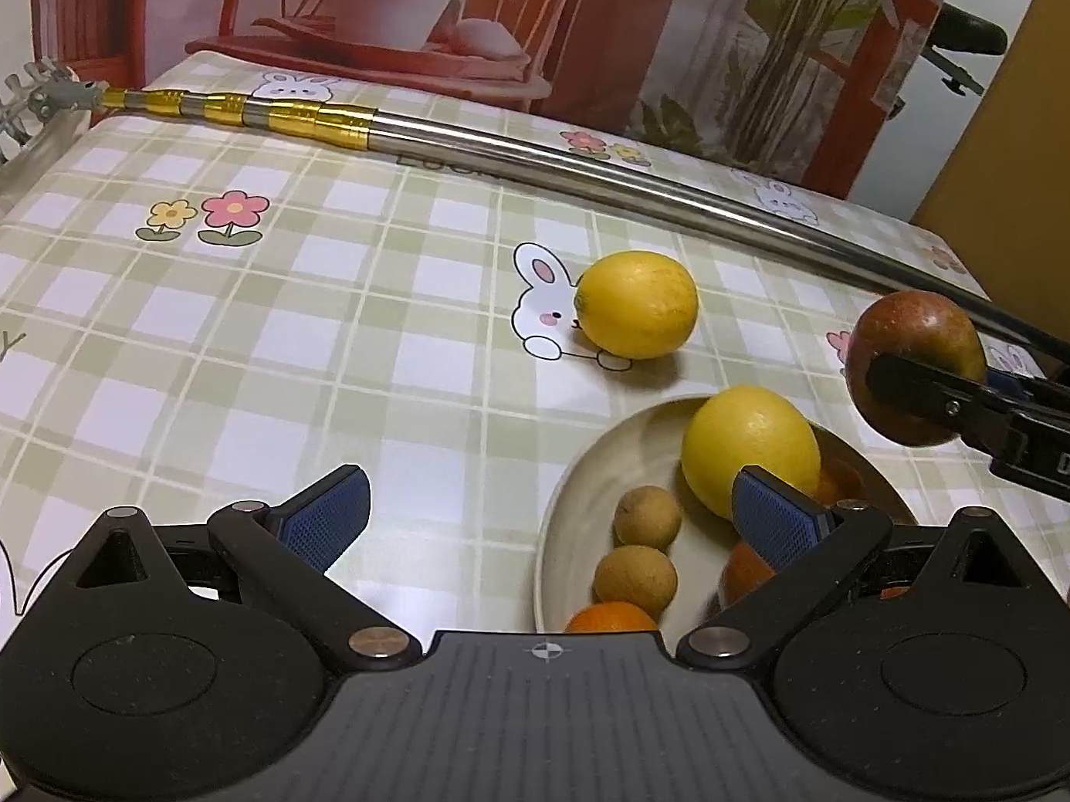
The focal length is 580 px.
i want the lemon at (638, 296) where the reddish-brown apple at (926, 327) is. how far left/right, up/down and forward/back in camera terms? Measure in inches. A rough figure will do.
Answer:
4 in right, 1 in down, 3 in back
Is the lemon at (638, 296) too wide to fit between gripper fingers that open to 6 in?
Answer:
Nope
